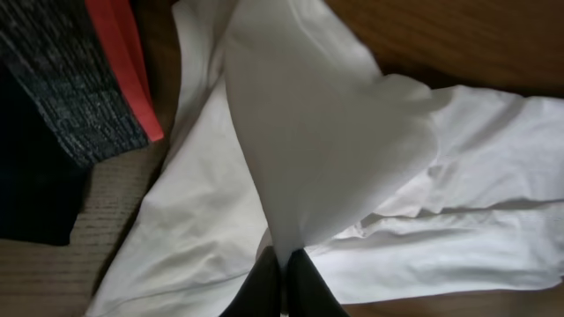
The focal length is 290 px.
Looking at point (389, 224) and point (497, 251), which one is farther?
point (497, 251)

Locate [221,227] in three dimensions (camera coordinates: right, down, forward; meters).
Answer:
(-0.049, 0.054, 0.223)

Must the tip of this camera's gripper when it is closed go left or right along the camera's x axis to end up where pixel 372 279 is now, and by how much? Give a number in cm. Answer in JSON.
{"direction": "right", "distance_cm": 9.7}

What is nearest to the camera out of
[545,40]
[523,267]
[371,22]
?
[371,22]

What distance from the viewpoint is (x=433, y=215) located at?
327mm

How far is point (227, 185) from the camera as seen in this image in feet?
0.711

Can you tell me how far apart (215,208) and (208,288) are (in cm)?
7.8

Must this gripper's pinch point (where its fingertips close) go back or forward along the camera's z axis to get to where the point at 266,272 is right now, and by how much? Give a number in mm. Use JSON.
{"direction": "back", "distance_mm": 23}

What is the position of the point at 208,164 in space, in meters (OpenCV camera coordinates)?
(-0.054, 0.004, 0.205)

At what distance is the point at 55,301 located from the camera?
0.663ft

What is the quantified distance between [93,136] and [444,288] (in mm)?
415

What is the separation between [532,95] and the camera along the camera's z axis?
1.148 ft

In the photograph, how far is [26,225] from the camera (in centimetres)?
16.0

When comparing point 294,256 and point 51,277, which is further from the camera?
point 51,277

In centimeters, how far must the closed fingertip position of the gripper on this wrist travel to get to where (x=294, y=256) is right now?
1.5

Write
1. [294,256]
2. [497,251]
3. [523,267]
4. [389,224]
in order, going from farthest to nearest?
[523,267]
[497,251]
[389,224]
[294,256]

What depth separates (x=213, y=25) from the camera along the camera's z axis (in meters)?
0.184

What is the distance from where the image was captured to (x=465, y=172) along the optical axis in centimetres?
32.5

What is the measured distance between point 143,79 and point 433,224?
328 mm

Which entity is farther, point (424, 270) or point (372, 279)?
point (424, 270)

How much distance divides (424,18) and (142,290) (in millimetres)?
332

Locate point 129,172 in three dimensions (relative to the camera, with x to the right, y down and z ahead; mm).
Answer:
(-110, 9, 202)

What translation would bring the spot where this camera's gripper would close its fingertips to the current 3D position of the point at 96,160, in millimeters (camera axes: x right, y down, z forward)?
(-98, -33, 55)

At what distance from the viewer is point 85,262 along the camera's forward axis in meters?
0.204

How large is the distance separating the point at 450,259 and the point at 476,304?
0.355 feet

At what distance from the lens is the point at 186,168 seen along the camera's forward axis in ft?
0.646

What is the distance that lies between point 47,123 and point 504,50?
1.355 feet
